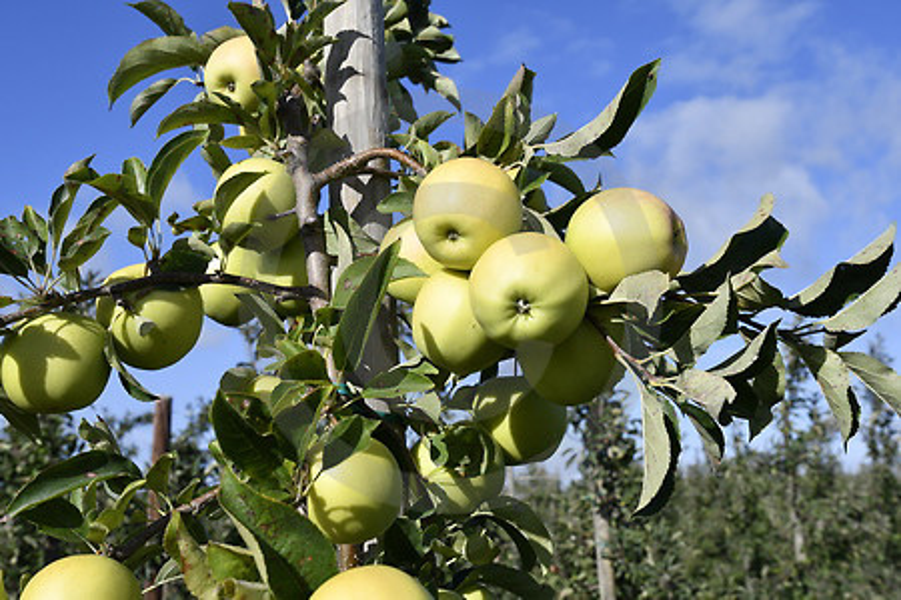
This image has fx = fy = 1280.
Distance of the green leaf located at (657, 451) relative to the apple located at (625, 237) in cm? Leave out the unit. 13.9
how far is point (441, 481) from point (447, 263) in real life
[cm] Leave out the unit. 16.3
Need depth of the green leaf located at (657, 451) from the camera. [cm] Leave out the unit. 78.1
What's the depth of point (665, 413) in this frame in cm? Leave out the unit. 80.6
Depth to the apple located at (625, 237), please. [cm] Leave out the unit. 82.0
